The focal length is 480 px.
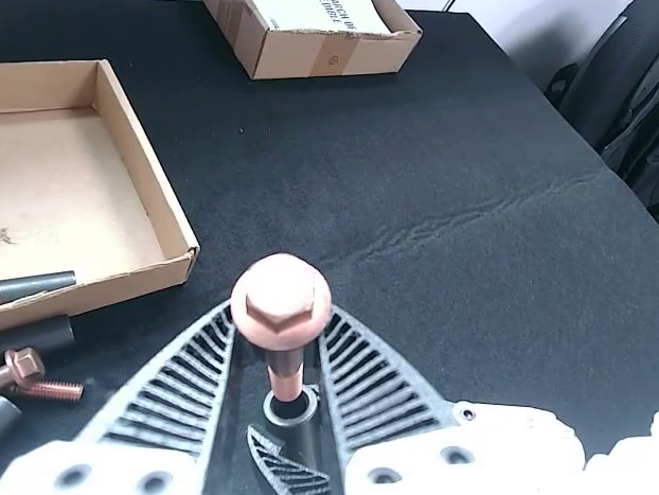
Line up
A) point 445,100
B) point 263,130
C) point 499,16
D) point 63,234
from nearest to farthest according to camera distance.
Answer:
point 63,234, point 263,130, point 445,100, point 499,16

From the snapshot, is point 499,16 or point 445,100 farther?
point 499,16

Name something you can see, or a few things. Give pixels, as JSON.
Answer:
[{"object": "copper bolt", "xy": [281, 300]}]

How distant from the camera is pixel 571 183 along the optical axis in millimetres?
511

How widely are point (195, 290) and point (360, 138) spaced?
199mm

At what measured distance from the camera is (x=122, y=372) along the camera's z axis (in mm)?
243

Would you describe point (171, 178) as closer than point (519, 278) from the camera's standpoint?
Yes

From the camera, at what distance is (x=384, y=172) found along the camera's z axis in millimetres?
394

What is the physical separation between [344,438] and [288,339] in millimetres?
30

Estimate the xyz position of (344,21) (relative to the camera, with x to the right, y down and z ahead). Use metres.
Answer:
(0.015, -0.221, 0.471)

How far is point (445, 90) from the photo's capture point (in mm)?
490

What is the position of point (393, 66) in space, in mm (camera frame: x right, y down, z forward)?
(62, -176, 468)

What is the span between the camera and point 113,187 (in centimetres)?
28.9

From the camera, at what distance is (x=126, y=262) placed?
0.891 ft

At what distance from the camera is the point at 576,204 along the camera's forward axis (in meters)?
0.50

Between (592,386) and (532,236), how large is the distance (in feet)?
0.43

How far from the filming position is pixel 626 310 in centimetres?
45.1

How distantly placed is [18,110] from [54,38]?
0.06 m
